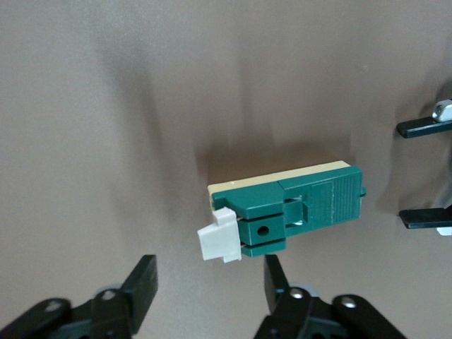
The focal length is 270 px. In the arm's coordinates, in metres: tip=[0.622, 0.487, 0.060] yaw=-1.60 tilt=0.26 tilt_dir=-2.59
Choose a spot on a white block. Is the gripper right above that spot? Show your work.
White block: pixel (219, 238)
Where the gripper would land: (206, 250)
Error right in the image ≈ 0.009 m
Error up in the image ≈ 0.008 m
Image right, in the arm's axes = (cos(yaw), sin(yaw)) = (cos(-1.60), sin(-1.60)) = (-0.029, -1.000)
Image up, in the arm's axes = (-sin(yaw), cos(yaw)) = (1.000, -0.029)
Move = error right · image right + error up · image up = 0.009 · (-0.029, -1.000) + 0.008 · (1.000, -0.029) = (0.008, -0.009) m
Goal = tip + move = (0.622, 0.487) + (0.008, -0.009) = (0.630, 0.478) m
Length of the move = √(0.008² + (-0.009)²) = 0.012 m
Lined up (within 0.02 m)? 0.012 < 0.02, so yes
